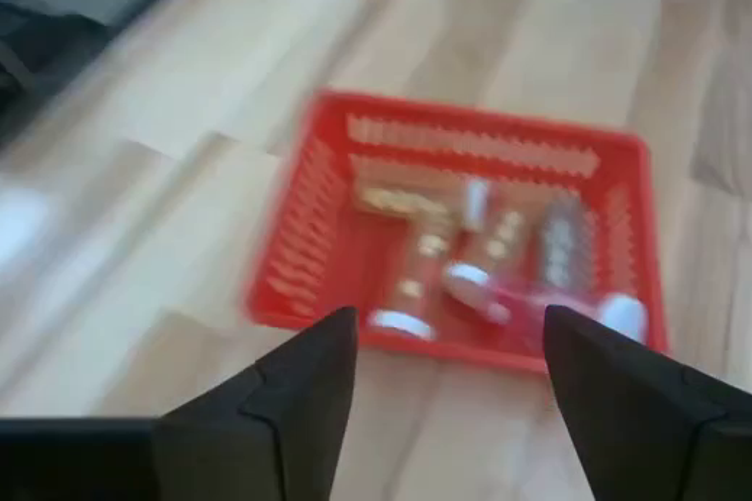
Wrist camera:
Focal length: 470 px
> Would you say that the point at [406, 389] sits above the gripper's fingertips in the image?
No.
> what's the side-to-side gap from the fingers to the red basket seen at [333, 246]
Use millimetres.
49 millimetres to the left.
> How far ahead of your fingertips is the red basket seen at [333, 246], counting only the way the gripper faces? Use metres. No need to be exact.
0.13 metres.
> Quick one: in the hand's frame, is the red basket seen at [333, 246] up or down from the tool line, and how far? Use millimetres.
32 millimetres down.
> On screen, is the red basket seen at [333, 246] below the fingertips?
No.
